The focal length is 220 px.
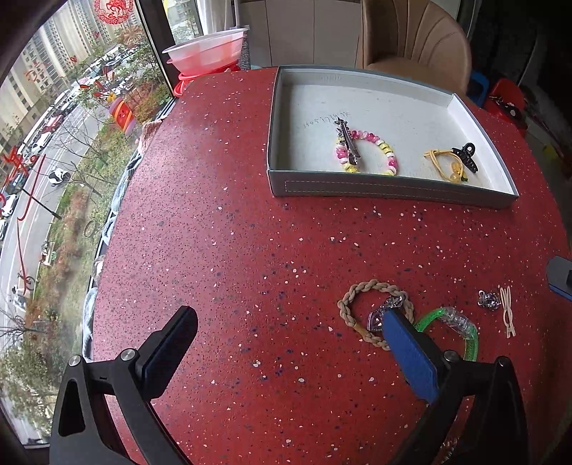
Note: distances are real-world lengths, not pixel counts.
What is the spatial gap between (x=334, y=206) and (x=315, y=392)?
14.9 cm

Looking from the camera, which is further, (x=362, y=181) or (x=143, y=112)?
(x=143, y=112)

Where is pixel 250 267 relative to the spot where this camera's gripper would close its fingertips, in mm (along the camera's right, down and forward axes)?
(-29, -18, 36)

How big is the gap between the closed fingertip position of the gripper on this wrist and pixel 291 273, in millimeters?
35

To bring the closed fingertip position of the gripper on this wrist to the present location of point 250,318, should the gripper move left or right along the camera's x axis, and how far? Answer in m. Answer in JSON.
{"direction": "left", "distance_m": 0.027}

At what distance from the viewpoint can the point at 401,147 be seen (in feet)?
0.668

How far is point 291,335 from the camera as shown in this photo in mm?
147

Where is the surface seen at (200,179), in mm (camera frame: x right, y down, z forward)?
(-87, -64, 201)

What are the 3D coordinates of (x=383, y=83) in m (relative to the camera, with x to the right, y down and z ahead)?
(0.139, -0.237, 0.239)

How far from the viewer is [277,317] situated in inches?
5.97

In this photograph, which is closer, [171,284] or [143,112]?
[171,284]

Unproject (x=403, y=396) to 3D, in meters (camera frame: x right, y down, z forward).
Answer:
(0.088, 0.117, 0.122)

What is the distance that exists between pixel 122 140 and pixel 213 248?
2.891 feet

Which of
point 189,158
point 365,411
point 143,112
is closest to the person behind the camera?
point 365,411

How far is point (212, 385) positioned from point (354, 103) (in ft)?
1.105

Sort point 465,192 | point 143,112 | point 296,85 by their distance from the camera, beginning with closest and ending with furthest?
1. point 465,192
2. point 296,85
3. point 143,112

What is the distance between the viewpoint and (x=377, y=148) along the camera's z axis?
7.93 inches

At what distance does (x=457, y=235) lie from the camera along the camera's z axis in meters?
0.168

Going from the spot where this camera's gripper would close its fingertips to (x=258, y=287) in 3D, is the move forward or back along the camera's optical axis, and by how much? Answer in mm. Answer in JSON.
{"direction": "forward", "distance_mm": 30}

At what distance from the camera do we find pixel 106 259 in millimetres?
171

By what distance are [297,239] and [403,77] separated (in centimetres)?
29.6

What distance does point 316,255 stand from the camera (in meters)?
0.168

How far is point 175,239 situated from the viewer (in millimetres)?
177

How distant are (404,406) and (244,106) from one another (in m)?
0.364

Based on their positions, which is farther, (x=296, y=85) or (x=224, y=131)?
(x=296, y=85)

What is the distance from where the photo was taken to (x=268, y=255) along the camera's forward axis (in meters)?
0.169

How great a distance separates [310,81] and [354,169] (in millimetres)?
182
